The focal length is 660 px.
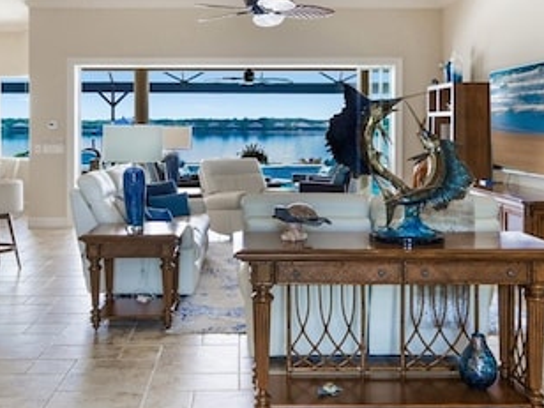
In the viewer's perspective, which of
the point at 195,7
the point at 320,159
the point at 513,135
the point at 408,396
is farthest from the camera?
the point at 320,159

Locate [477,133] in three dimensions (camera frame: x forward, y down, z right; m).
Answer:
(7.02, -0.76, 2.16)

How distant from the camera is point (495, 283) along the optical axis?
3.00 meters

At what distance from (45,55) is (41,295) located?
13.9ft

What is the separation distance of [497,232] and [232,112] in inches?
374

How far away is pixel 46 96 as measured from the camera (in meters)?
8.40

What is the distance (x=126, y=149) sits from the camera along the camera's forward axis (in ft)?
16.5

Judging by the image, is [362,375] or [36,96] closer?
[362,375]

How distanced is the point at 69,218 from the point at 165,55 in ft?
8.24

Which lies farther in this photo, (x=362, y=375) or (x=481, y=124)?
(x=481, y=124)

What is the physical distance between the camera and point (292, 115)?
41.0 feet

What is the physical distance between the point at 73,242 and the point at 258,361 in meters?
5.09

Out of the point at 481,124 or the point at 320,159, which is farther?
the point at 320,159

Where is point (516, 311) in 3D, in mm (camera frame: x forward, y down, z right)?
(3663, 564, 1300)

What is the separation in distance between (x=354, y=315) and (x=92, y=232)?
6.11 feet

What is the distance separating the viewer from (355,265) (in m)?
2.94

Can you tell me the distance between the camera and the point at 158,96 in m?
12.2

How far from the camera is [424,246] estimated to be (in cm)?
299

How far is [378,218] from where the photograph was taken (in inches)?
135

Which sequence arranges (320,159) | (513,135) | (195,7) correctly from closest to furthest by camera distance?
(513,135), (195,7), (320,159)

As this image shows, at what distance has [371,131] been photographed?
10.2ft

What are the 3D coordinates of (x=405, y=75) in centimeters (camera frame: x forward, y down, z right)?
(874, -173, 177)

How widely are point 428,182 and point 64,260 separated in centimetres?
457
